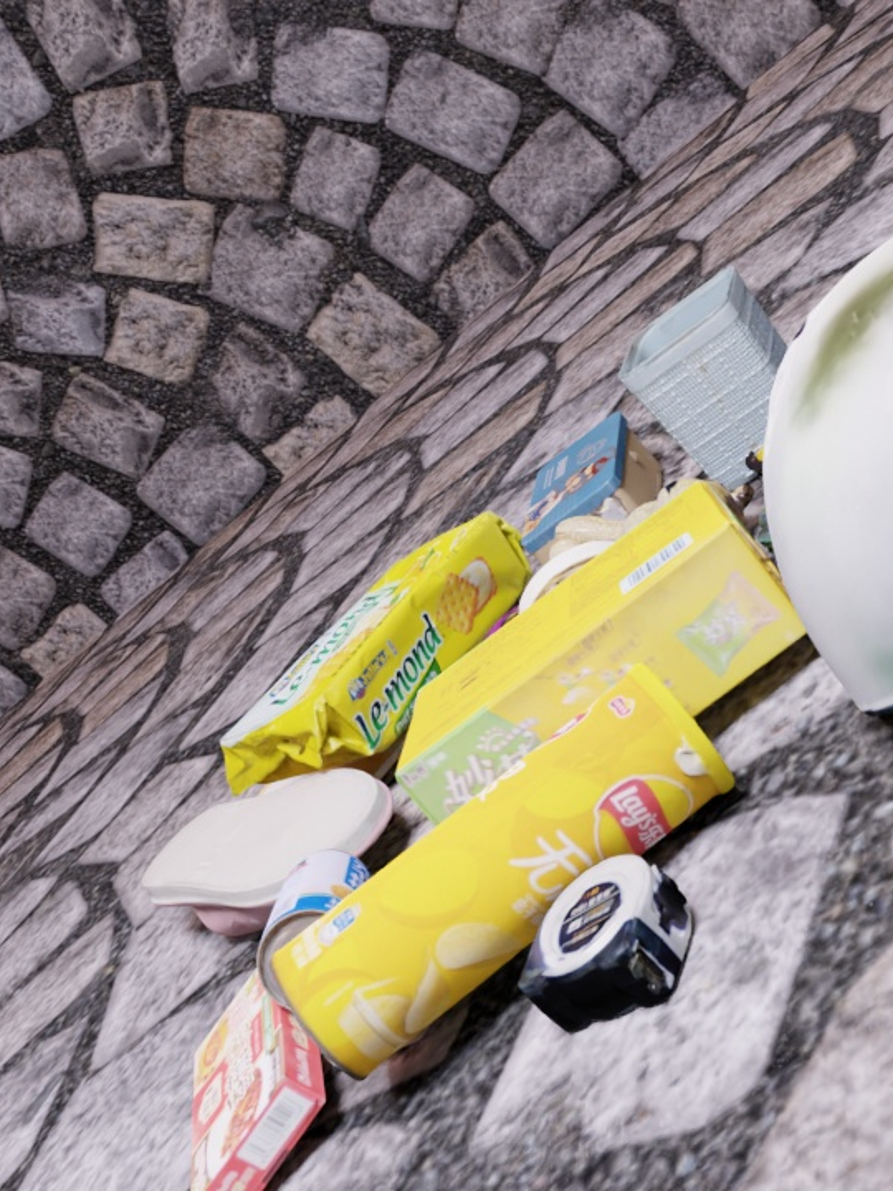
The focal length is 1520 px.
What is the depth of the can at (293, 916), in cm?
80.8
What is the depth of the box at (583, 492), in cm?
111.6
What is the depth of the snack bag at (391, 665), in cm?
108.1
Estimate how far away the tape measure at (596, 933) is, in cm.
62.4
